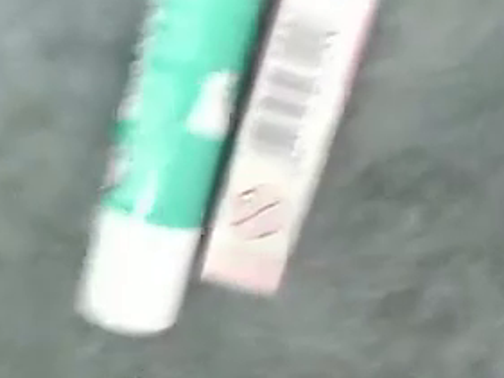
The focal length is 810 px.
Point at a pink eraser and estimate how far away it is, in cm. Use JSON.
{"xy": [284, 135], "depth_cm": 15.8}
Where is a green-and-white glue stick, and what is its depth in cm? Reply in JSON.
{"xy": [174, 99], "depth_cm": 15.2}
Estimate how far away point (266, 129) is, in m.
0.158
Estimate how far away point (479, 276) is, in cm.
18.7
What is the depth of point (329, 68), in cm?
15.4
